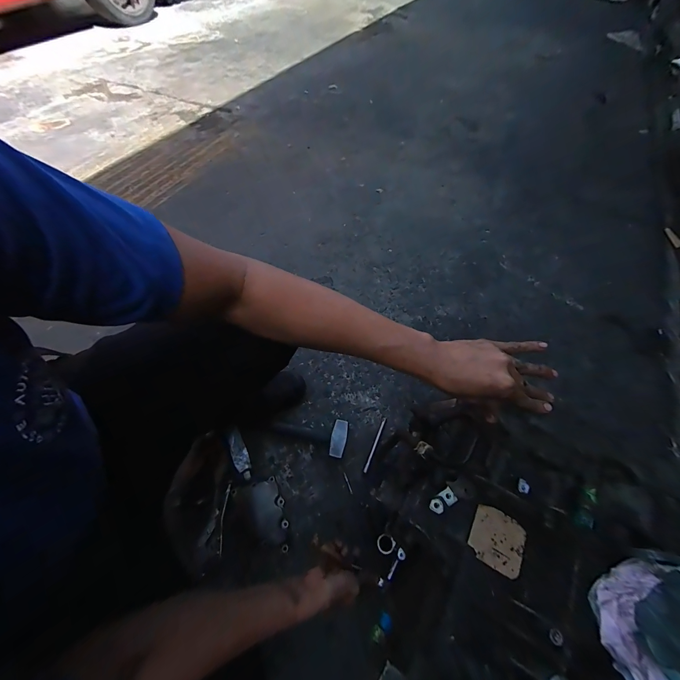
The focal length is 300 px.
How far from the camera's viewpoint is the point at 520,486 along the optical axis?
37.0 cm

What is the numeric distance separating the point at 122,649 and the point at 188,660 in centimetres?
7.7

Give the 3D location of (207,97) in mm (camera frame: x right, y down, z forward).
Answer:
(-810, -1484, 1821)

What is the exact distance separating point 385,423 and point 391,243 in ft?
2.34

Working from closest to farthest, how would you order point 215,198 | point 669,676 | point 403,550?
1. point 669,676
2. point 403,550
3. point 215,198

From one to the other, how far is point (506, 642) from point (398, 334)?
353 millimetres

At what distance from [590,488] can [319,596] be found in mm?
421

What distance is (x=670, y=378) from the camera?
87.5 cm

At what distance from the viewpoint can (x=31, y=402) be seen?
0.19 m

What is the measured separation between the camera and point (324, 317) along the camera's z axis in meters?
0.33

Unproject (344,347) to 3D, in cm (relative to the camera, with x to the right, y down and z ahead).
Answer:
(0.5, 0.9, 35.4)

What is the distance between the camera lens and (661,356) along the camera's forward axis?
2.987ft

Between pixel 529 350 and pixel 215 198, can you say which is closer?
pixel 529 350

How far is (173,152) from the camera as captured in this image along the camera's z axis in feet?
4.76

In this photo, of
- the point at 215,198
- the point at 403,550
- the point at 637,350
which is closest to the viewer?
the point at 403,550

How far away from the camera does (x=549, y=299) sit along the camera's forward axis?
1.02 m

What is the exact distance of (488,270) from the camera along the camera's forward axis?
1096 mm

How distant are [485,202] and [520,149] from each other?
600 millimetres

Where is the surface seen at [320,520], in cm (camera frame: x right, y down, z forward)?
(-4.4, 40.9, 67.3)

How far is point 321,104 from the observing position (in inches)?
73.04

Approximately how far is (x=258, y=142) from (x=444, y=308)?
4.359 ft

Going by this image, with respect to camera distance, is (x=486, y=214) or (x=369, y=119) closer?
(x=486, y=214)

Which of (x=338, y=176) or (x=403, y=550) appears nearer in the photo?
(x=403, y=550)
